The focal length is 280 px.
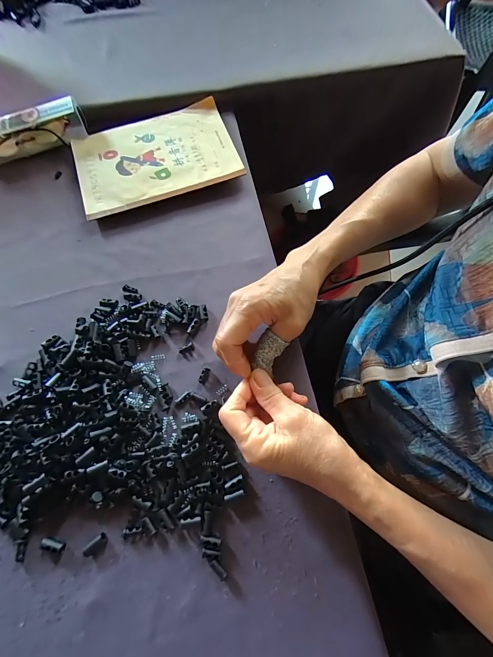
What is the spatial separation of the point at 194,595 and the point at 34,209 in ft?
1.530

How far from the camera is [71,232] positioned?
361 millimetres

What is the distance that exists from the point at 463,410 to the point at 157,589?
0.943ft

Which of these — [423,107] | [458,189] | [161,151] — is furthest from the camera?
[423,107]

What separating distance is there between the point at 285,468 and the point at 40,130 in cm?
52.3

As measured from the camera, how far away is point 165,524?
24.5cm

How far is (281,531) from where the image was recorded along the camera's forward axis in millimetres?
247

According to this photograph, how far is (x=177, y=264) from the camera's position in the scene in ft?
1.115

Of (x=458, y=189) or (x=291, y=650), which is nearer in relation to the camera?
(x=291, y=650)

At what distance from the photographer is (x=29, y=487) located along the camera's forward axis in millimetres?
243

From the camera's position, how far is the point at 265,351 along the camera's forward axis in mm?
251

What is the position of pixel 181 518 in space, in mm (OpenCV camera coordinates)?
(-57, 166, 248)

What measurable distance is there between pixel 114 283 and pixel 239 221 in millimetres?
168

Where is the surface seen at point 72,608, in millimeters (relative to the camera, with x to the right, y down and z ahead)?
(-142, 228, 232)

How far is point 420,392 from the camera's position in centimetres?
25.2

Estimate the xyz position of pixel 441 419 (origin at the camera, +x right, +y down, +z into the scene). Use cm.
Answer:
(16.1, 7.5, 23.4)

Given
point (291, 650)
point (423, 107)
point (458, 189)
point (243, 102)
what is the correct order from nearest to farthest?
point (291, 650)
point (458, 189)
point (243, 102)
point (423, 107)

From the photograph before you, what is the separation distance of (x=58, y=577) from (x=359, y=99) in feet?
2.385

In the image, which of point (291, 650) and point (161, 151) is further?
point (161, 151)

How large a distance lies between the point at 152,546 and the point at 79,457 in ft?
0.328

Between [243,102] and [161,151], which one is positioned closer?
[161,151]

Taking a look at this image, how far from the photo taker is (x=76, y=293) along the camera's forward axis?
0.329m

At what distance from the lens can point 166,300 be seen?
0.321m
